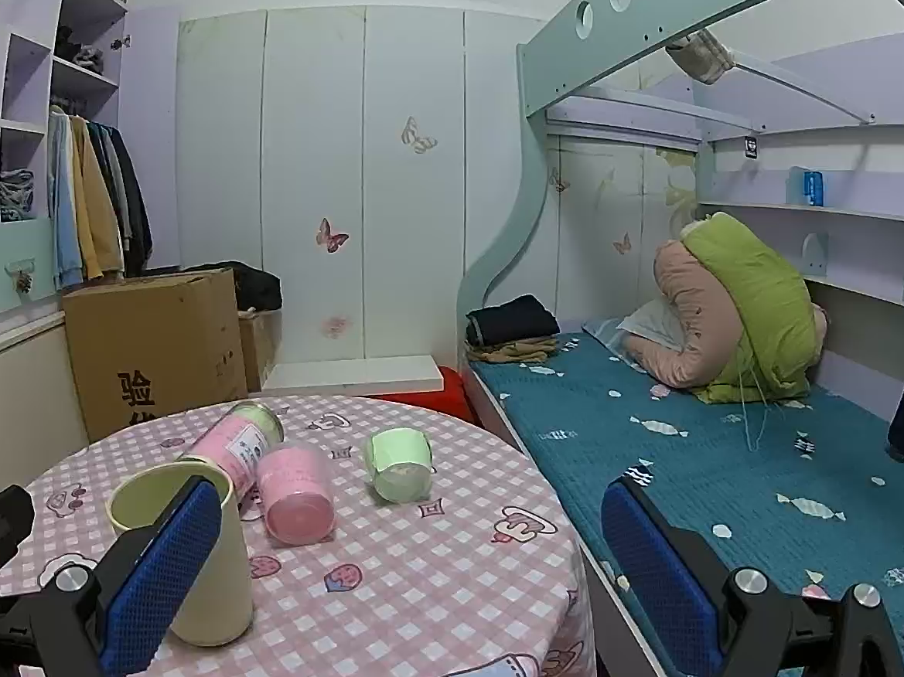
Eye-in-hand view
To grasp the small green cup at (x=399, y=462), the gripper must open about 0.05 m.
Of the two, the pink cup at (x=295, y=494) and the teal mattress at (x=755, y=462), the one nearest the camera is the pink cup.
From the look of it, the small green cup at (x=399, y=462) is 0.40 m from the camera.
